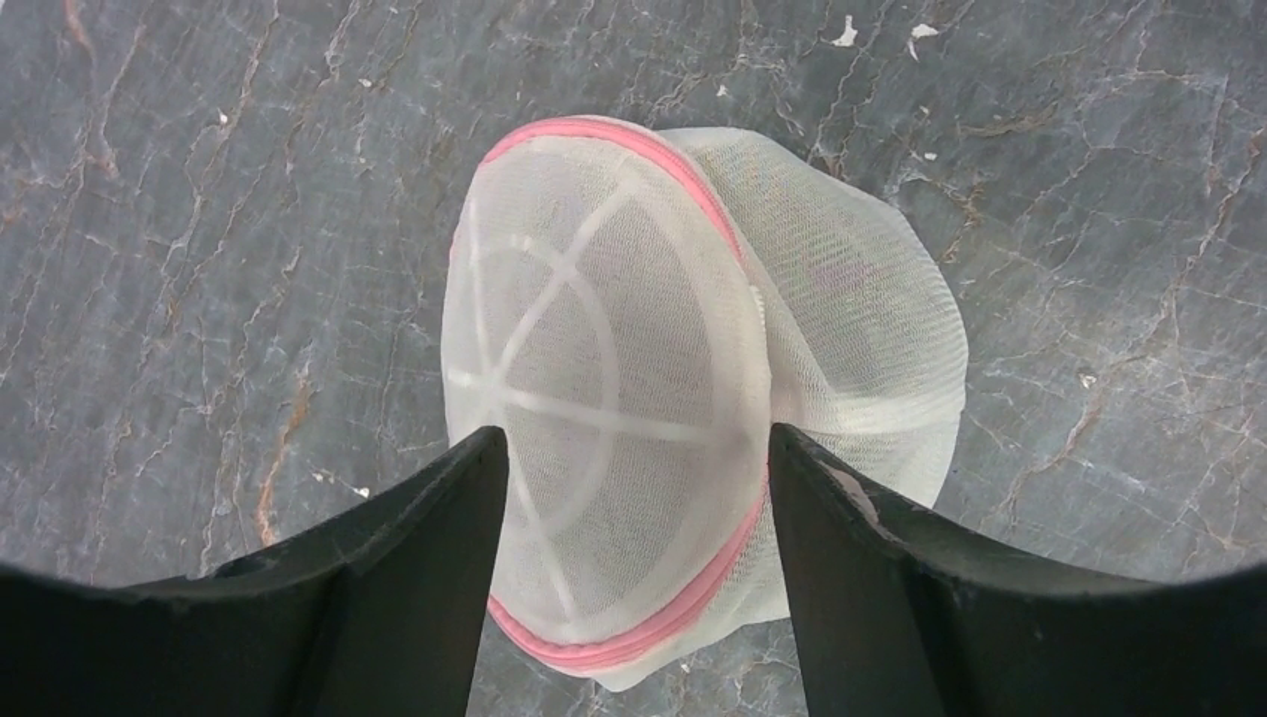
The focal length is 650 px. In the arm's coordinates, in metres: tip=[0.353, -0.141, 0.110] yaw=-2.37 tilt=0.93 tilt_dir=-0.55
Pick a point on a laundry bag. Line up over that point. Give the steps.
Laundry bag: at (696, 298)
Spot straight below the gripper: (659, 432)
Offset right in the image ≈ 0.010 m
Offset up in the image ≈ 0.035 m
Image right, in the arm's axes = (cos(yaw), sin(yaw)) = (cos(-2.37), sin(-2.37)) = (-0.717, -0.697)
Image up, in the arm's axes = (-sin(yaw), cos(yaw)) = (0.697, -0.717)
Move = offset right × image right + offset up × image up = 0.010 × (-0.717, -0.697) + 0.035 × (0.697, -0.717) = (0.017, -0.032) m
Target = tip + move = (0.353, -0.141) + (0.017, -0.032) = (0.370, -0.173) m
Distance to move = √(0.017² + (-0.032)²) = 0.036 m
Lined up to begin with (within 0.02 m)? 0.036 ≥ 0.02, so no
